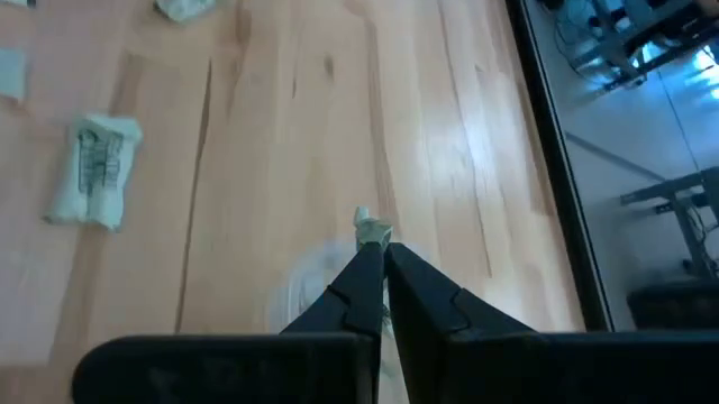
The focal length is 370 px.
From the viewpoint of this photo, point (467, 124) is 13.7 inches away.
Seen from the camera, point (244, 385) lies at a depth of 1.4 inches.
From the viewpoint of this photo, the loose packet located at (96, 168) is 6.5 inches away.
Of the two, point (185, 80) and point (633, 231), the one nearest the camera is point (185, 80).
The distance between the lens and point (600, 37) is 113.5 inches.
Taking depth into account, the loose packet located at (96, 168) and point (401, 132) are 8.1 inches apart.
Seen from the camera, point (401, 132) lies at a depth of 11.6 inches.
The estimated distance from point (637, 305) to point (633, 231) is 23.7 inches.
